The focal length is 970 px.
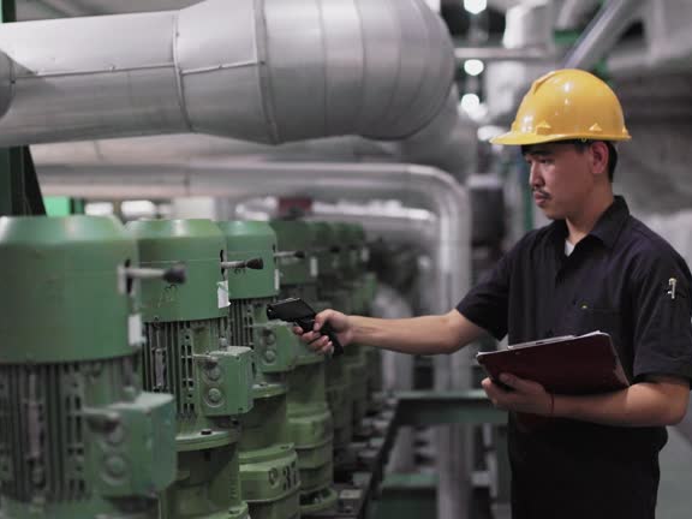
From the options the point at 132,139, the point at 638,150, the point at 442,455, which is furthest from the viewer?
the point at 638,150

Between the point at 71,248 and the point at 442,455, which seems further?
the point at 442,455

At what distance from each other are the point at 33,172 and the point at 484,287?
1574mm

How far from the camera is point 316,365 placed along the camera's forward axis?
10.5ft

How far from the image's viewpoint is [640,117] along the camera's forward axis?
9803 millimetres

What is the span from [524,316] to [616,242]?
289mm

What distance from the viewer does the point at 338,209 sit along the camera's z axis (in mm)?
8133

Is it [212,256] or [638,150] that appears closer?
[212,256]

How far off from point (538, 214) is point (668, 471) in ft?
11.3

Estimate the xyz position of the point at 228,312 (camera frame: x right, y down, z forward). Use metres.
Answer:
(-0.27, 0.13, 2.26)

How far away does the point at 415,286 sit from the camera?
11.6 metres

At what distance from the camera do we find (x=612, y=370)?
1.84 meters

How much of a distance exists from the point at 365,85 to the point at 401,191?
128 inches

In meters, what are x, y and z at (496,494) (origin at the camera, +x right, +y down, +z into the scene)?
(0.92, 1.43, 5.90)

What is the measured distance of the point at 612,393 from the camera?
6.27 feet

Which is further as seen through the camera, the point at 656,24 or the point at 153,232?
the point at 656,24

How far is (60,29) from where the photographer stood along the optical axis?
2420 millimetres

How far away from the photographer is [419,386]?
6.78 m

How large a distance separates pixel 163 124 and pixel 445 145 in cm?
293

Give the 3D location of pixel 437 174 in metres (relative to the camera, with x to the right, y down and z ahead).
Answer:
(0.54, -0.49, 5.65)

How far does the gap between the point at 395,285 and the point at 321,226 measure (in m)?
6.34

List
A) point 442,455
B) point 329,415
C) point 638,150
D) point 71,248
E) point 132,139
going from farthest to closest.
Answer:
point 638,150
point 442,455
point 132,139
point 329,415
point 71,248

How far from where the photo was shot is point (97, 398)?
144 cm
